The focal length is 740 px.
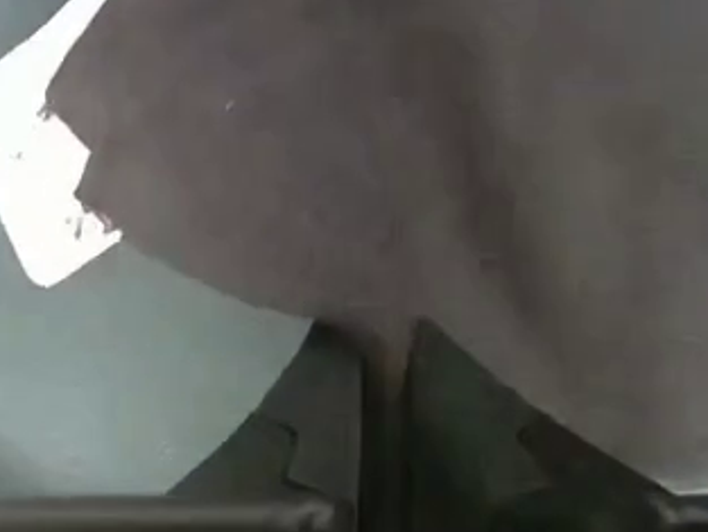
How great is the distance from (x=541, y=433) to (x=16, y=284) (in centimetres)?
10.5

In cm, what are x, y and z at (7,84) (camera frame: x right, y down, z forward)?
(-5.8, -3.0, 11.7)

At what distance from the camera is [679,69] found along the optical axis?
11.5 centimetres

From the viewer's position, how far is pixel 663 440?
15.1cm

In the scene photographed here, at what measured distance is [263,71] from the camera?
114 mm

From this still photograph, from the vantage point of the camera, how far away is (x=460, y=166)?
0.123m

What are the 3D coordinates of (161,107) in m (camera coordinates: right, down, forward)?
(-0.032, -0.026, 0.117)

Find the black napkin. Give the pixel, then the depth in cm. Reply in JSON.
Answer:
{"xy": [593, 148], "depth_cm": 12.2}

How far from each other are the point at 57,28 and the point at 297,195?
47 mm

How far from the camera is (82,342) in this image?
0.143 m

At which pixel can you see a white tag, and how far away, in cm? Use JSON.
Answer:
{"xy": [37, 168], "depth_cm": 12.4}

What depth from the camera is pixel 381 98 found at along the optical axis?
11.7 cm

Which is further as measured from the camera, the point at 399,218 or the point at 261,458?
the point at 399,218

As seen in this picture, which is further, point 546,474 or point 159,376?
point 159,376

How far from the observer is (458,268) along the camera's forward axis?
0.429 ft

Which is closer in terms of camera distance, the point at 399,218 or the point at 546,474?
the point at 546,474

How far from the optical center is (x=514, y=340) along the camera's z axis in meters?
0.139

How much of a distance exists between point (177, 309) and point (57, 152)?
0.037 metres

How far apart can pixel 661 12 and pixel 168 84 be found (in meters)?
0.077
